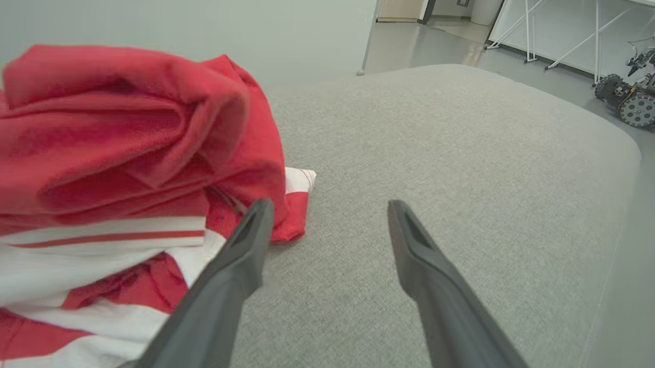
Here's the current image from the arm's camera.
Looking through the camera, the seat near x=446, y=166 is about 34.6 cm away.
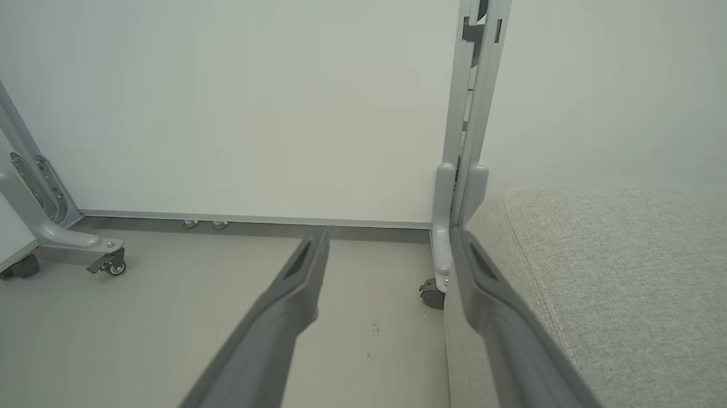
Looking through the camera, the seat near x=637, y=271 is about 22.0 cm away.
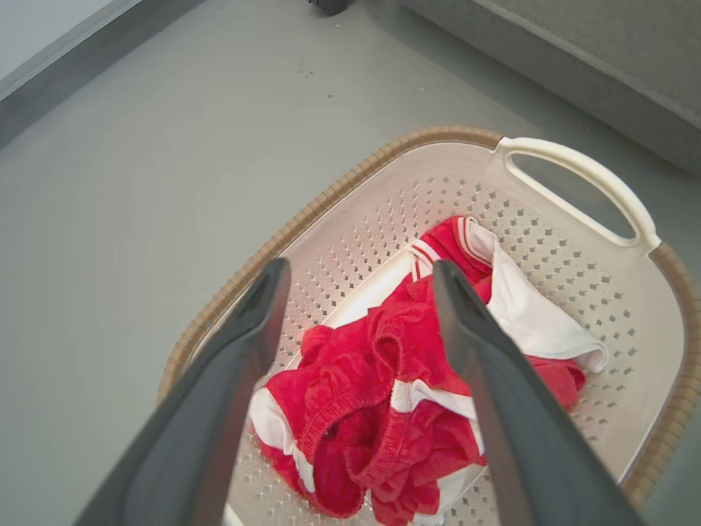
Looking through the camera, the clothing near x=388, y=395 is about 27.3 cm away.
